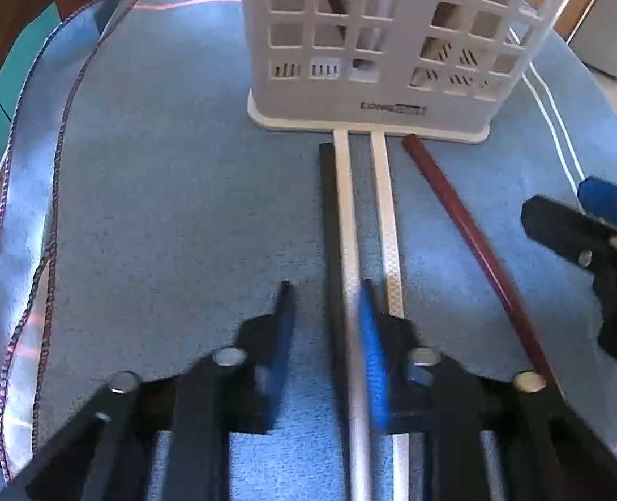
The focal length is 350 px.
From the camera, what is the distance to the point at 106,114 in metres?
0.146

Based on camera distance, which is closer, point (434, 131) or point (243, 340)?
point (243, 340)

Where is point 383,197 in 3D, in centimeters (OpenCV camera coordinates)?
(3.2, -2.3, 14.6)

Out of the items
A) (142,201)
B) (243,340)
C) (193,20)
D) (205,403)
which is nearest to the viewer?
(205,403)

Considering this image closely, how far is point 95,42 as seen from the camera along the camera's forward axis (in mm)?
163

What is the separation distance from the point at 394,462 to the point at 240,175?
131 millimetres

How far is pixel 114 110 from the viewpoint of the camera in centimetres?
14.8

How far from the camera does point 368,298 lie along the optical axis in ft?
0.359

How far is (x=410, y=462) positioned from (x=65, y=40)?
29.7 centimetres

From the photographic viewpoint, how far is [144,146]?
144 millimetres

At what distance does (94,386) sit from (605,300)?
0.570ft

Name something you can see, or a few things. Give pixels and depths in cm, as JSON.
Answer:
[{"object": "black chopstick", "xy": [331, 249], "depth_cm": 13.5}, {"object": "white lattice utensil holder", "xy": [396, 0], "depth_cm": 9.7}, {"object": "dark red chopstick", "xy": [480, 252], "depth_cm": 13.6}]

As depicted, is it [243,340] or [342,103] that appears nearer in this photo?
[243,340]

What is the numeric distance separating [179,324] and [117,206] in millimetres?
58

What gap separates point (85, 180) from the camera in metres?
0.133

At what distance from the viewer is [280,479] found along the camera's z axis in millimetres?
102

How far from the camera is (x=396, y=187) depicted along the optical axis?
15.0cm

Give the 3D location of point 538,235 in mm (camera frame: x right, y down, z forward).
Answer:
(85, -3, 109)
